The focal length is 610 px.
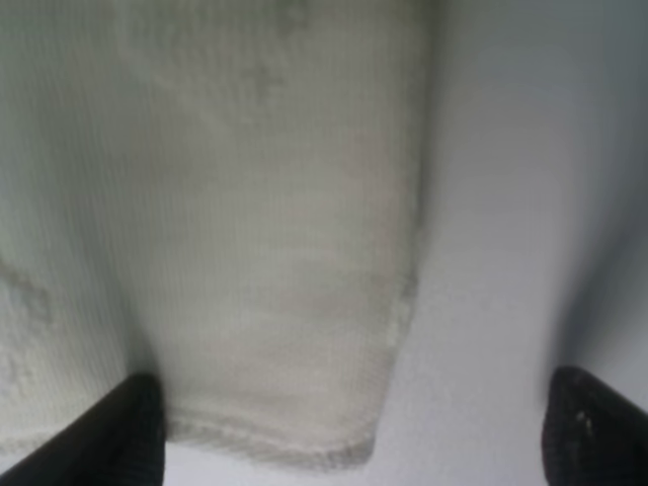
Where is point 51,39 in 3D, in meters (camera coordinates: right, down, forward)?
(-0.041, -0.031, 0.095)

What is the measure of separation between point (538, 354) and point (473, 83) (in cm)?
5.2

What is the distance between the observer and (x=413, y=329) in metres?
0.114

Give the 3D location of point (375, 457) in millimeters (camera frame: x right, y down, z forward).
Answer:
(10, 44, 126)

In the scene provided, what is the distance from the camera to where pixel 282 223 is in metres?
0.106

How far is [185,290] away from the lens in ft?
0.367

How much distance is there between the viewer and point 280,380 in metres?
0.119

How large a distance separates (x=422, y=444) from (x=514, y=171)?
2.29 inches

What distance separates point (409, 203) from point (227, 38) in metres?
0.039

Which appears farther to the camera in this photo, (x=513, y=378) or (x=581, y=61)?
(x=513, y=378)

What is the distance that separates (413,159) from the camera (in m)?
0.101

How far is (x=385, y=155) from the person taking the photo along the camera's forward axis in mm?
101

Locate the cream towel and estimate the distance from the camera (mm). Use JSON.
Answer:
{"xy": [273, 253], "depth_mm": 109}

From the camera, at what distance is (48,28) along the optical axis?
0.094m

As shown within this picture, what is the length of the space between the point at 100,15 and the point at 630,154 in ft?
0.281

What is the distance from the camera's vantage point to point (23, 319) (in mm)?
114
